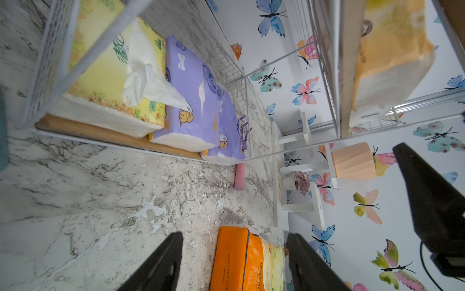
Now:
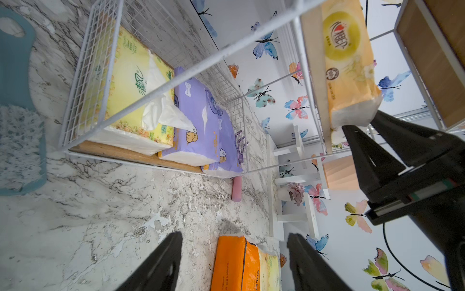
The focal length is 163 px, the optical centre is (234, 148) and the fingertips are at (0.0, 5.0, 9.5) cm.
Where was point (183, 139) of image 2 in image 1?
[176, 118]
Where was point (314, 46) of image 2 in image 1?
out of view
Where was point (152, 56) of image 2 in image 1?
[137, 19]
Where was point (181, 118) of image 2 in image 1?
[173, 94]
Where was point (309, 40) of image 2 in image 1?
out of view
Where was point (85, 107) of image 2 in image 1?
[49, 73]
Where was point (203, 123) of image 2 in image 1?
[200, 102]
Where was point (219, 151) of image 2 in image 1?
[219, 135]
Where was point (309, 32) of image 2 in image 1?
out of view
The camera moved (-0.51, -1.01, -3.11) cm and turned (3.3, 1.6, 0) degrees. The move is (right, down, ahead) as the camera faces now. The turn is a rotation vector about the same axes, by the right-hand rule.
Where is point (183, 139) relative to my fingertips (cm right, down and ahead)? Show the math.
Match in image 1: (176, 118)
Lens distortion: small
With the camera's turn undone = (176, 118) rotated by (-3.3, -1.6, 0) degrees = (171, 127)
Disparity in x = 171 - 183 = -12 px
Pixels from centre = 171 - 234 = -63 px
Depth = (focal length * move right - pixels from centre * move ahead) / disparity = (163 * (-0.51) - (-63) * (-3.11)) / (-12) = (-83.13 - 195.93) / (-12) = -279.06 / (-12) = 23.3 cm
Right of the camera = (x - centre x) * depth / focal length = (183 - 234) * 23.3 / 163 = -7.3 cm
Down from the camera = (y - centre y) * depth / focal length = (139 - 148) * 23.3 / 163 = -1.3 cm
From the fingertips = (right, down, depth) - fingertips = (-7.3, -1.3, 23.3) - (0.0, 5.0, 9.5) = (-7.3, -6.3, 13.8) cm
If I closed now, would that point be between the fingertips? no
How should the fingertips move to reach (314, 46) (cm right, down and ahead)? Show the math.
Match in image 1: out of view, so can't triangulate
Depth by eye ~ 9.3 cm
Right of the camera ~ 4.6 cm
Down from the camera ~ -5.4 cm
From the fingertips = (right, down, depth) - fingertips = (4.6, -5.4, 9.3) - (0.0, 5.0, 9.5) = (4.6, -10.4, -0.2) cm
If I closed now, would that point be between the fingertips? no
